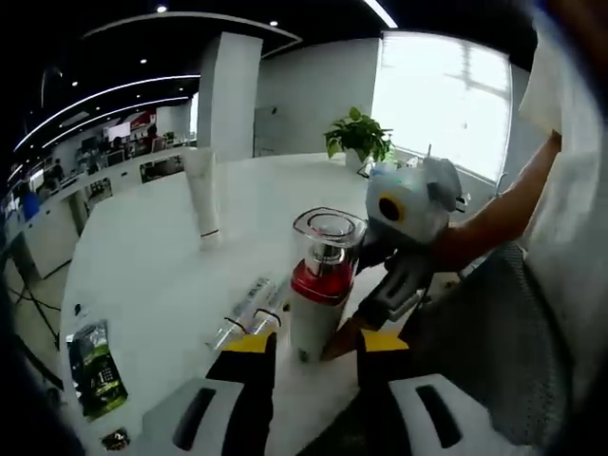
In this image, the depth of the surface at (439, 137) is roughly 5.7 ft.
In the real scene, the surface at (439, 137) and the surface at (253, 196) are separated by 7.4 ft, point to point.
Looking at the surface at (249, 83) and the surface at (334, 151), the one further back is the surface at (249, 83).
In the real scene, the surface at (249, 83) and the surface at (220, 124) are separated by 2.4 ft, point to point.
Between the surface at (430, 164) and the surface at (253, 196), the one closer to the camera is the surface at (430, 164).
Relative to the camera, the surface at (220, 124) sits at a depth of 7.0 ft.
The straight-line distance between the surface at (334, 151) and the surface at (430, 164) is 3.7 ft.
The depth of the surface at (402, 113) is 6.2 ft.
